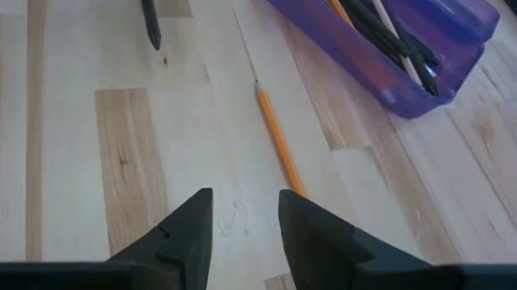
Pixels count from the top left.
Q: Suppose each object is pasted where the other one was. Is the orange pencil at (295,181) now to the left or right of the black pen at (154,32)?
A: left
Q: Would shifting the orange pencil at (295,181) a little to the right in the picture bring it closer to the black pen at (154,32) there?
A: no
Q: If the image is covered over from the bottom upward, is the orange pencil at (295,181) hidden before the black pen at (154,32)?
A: yes
